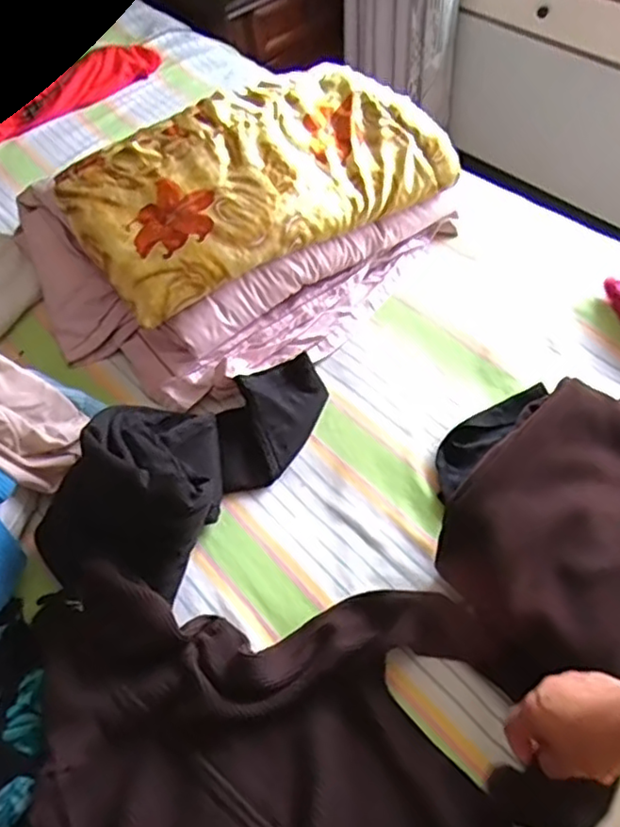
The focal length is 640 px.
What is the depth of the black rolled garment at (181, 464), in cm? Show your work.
Endpoints: (61, 585), (307, 357)
Actual size ≈ 40.1 cm
Size in the image = √((307 - 61)² + (585 - 357)²) = 335 px
Depth = focal length · actual size / size in the image = 640 · 40.1 / 335 = 76.6 cm
